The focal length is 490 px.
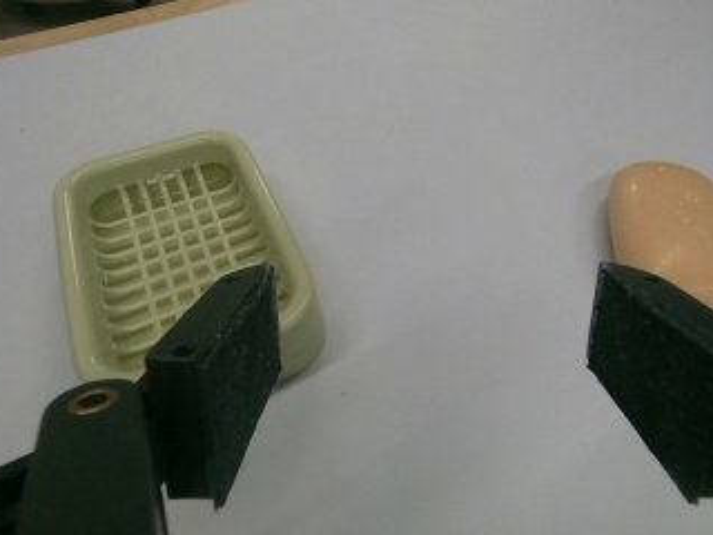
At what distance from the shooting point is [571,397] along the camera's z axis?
185 millimetres

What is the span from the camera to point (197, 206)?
0.769 feet

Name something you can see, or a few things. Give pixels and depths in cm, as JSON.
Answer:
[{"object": "dish", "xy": [181, 257], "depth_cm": 21.2}, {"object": "soap", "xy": [680, 230], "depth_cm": 20.4}]

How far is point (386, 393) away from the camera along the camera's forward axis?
0.189 metres

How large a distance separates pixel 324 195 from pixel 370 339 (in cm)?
8.9

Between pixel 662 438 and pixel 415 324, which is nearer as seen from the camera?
pixel 662 438

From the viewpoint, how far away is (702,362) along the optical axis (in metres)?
0.067

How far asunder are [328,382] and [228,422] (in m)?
0.119

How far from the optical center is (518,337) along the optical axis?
201 mm

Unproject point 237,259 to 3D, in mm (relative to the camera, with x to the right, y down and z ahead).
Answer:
(-51, -3, 214)

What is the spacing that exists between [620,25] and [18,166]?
1.379ft

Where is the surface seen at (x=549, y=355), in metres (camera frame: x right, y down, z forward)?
(0.080, 0.037, 0.196)

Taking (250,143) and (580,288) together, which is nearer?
(580,288)

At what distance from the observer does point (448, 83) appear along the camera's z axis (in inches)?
12.40

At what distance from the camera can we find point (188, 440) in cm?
7.0

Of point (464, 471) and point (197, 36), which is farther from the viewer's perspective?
point (197, 36)

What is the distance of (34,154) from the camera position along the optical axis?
279 mm

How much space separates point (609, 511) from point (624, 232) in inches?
4.65
